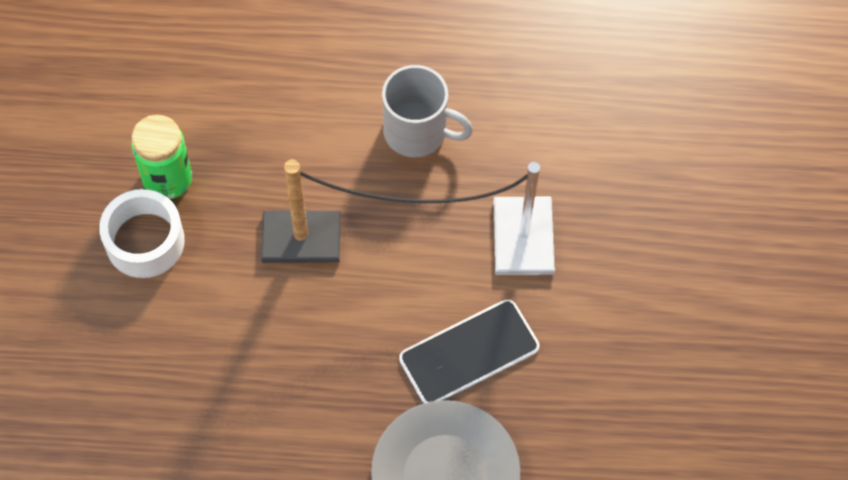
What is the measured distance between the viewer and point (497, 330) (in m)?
2.036

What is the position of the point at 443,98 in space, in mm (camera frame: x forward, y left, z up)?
(2105, -24, 173)

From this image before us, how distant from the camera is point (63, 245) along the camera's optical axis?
208.4 centimetres

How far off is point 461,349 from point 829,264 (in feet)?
1.517

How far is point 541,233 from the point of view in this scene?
2081 millimetres

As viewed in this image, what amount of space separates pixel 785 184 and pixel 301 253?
0.604m

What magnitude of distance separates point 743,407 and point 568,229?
30.1 cm

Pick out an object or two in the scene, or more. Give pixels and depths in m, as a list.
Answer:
- jar [161, 156]: 2.009 m

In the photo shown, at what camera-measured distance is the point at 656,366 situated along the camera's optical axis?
79.83 inches

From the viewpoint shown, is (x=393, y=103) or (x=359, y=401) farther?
(x=393, y=103)

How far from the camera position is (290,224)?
2082 millimetres

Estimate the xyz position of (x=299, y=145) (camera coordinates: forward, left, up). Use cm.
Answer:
(214.4, 15.5, 11.8)

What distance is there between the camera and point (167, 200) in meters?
2.057

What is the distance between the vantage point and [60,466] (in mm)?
1969

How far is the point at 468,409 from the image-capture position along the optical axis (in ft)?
6.509

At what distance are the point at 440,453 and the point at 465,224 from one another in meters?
0.294

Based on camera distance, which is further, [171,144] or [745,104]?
[745,104]
